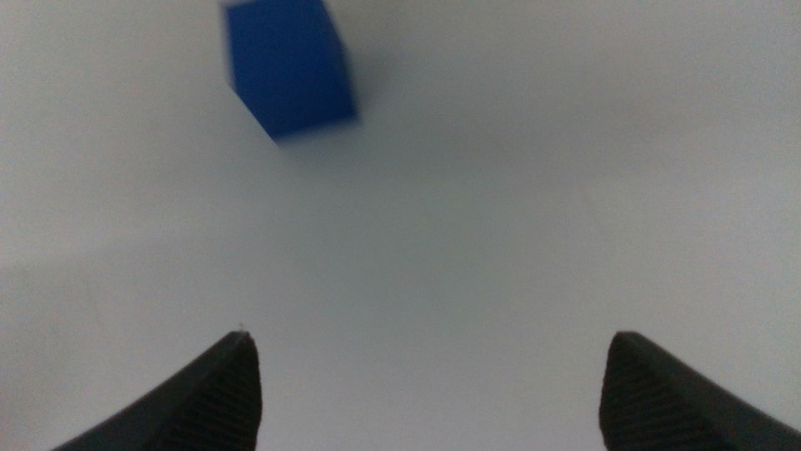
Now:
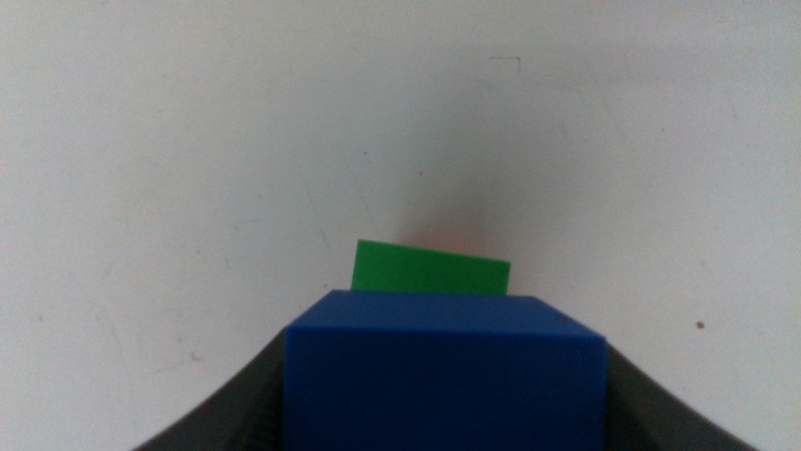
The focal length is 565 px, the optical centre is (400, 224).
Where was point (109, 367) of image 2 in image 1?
out of view
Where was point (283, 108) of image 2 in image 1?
out of view
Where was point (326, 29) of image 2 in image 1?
out of view
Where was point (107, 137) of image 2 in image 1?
out of view
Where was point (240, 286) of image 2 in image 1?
out of view
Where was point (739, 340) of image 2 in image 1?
out of view
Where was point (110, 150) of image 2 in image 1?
out of view
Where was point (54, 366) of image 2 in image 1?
out of view
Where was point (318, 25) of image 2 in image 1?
out of view
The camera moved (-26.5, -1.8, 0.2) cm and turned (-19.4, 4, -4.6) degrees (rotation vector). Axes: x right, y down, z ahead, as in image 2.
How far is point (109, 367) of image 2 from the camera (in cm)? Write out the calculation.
In image 1: out of view, so can't triangulate
Estimated depth: about 28.5 cm
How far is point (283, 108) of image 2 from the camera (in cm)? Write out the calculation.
In image 1: out of view, so can't triangulate
Estimated depth: about 28.8 cm
